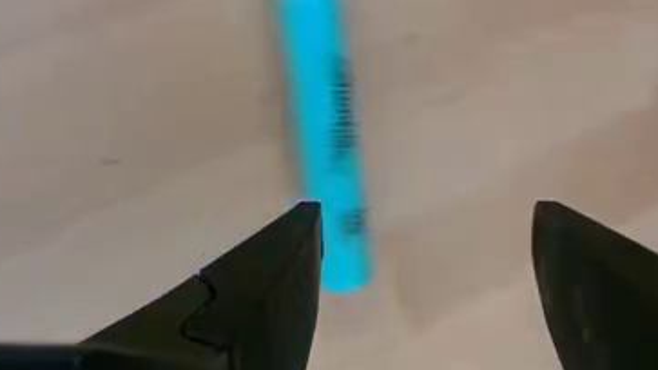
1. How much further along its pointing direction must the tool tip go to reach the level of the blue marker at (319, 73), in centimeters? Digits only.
6.0
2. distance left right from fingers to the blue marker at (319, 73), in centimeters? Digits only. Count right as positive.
-2.0
